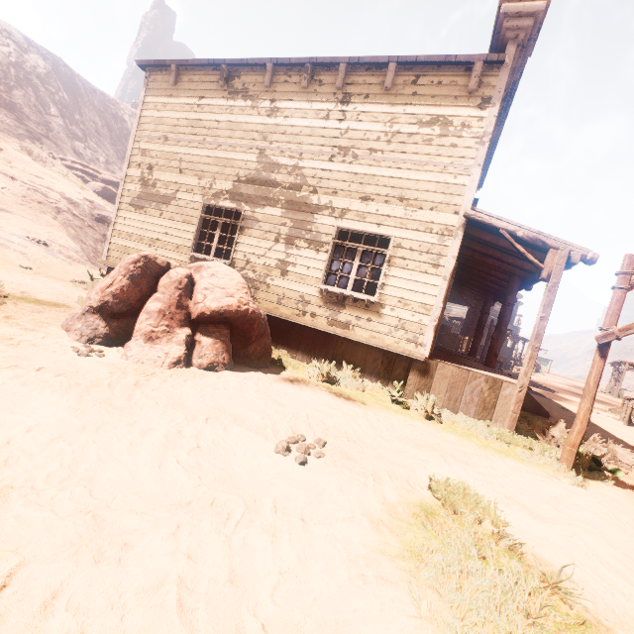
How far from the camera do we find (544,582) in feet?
7.37

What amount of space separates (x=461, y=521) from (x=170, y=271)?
5.38 m

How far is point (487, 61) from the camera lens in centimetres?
639

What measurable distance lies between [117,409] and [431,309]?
5.76 metres

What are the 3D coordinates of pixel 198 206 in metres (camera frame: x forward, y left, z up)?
(8.88, 3.32, 3.10)

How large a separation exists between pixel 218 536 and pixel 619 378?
4498 cm

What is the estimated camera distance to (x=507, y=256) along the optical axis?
7.98 meters

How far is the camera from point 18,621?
1.25 meters

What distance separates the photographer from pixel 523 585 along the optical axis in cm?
201

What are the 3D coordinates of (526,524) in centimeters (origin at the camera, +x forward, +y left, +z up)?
(301, -199, -197)

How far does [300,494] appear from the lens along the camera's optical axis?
252 centimetres

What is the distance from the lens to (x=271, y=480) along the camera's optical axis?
261 cm

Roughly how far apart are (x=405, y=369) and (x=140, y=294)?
5.37 m

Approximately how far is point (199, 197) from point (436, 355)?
25.0 ft

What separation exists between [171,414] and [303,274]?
5028 mm

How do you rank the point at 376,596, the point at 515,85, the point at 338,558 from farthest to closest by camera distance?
1. the point at 515,85
2. the point at 338,558
3. the point at 376,596

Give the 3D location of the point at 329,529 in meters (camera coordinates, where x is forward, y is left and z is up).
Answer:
(2.23, -0.09, -1.50)

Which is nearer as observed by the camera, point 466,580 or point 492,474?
point 466,580

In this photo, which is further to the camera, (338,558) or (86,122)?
(86,122)

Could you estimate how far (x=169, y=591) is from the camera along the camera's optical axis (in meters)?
1.50

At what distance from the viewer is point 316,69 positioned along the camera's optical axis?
7.82 metres

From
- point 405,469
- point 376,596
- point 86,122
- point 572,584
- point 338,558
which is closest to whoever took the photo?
point 376,596

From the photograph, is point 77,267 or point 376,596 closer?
point 376,596
